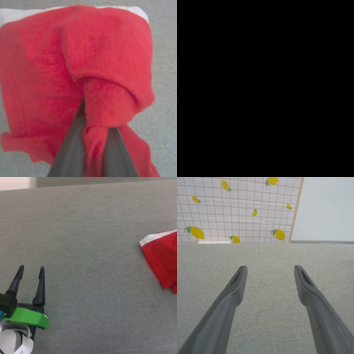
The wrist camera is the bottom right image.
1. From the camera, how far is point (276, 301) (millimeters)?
215 mm
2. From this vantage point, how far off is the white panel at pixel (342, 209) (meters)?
1.056 m
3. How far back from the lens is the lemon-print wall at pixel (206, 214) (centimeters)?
77.3 cm
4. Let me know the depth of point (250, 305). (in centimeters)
20.5 cm
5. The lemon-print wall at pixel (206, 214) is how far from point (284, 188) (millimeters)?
537 mm
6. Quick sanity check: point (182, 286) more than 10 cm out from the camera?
yep
